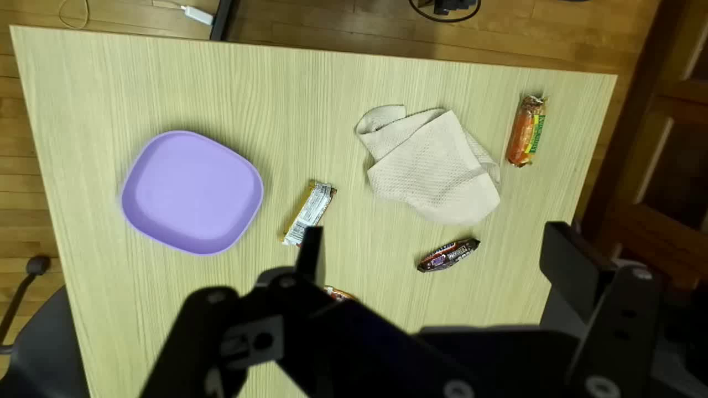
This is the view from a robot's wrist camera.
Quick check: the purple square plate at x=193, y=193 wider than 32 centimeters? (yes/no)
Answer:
No.
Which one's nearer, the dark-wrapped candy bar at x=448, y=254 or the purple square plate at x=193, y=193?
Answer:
The purple square plate.
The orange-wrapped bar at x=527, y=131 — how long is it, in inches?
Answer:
4.8 inches.
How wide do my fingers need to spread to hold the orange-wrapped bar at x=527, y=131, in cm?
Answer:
4.7 centimeters.
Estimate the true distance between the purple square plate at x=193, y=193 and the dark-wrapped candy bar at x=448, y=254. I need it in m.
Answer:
0.460 meters.
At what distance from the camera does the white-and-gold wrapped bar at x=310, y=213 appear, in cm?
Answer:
65.6 centimeters.
